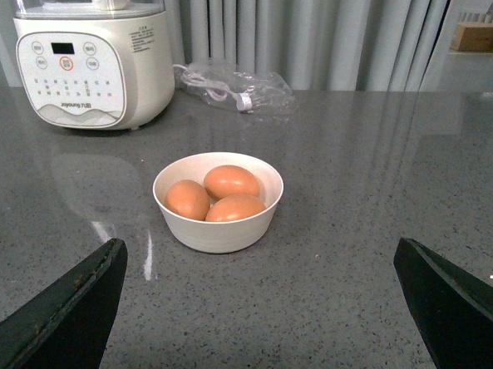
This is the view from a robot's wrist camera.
What's the approach-axis offset to the white bowl at pixel (231, 236) from the fingertips? Give it in inches.
Answer: Something like 5.2 inches.
which way to nudge the arm for the egg at pixel (187, 199), left or right
Answer: I'm going with left.
If I wanted my jaws lined up with the white bowl at pixel (231, 236), how far would I slide sideways? Give it in inches.
Answer: Looks like 0.2 inches left.
